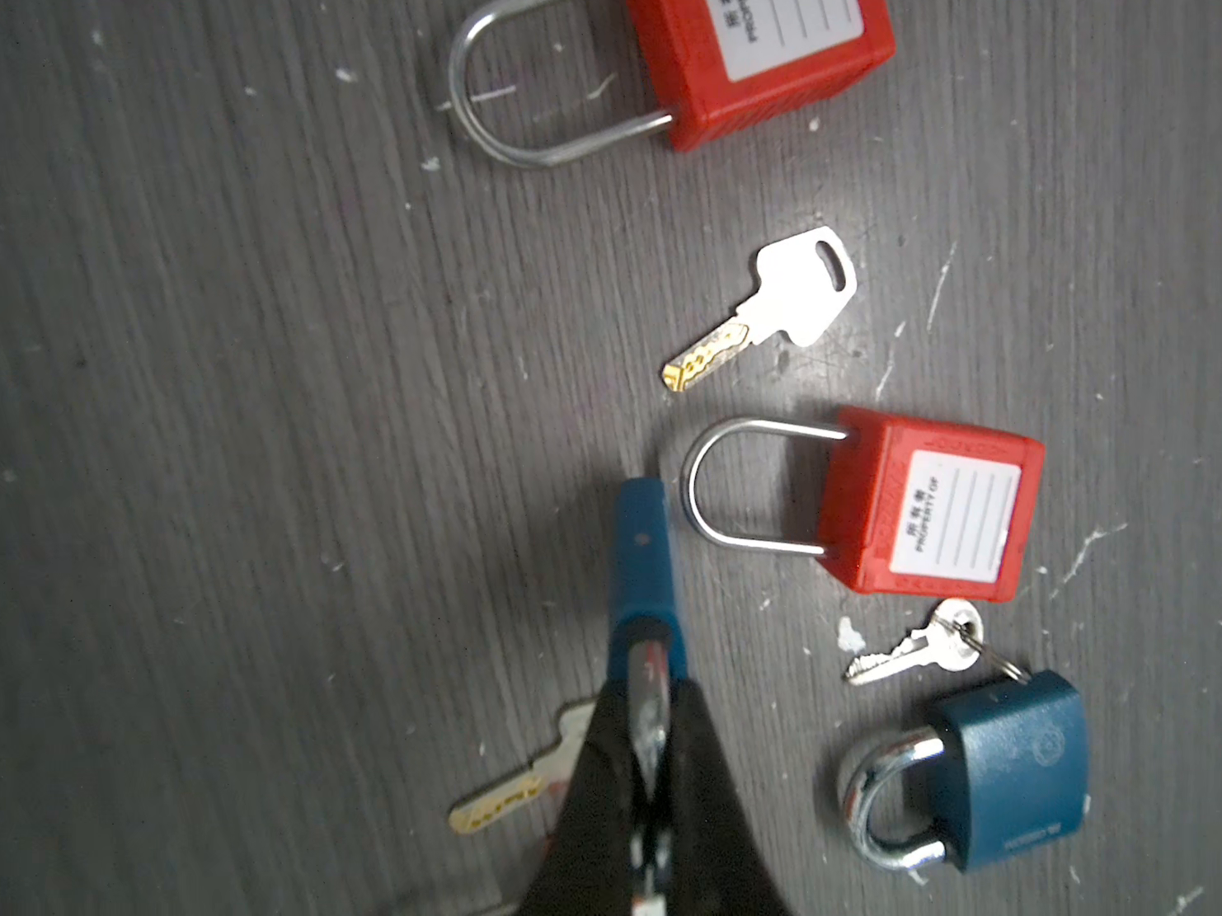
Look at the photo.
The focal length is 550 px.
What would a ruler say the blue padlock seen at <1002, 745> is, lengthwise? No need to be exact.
I'd say 7 cm.

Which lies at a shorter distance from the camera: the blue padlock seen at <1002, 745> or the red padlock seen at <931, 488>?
Should be the red padlock.

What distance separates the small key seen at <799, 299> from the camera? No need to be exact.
It's about 13 cm away.

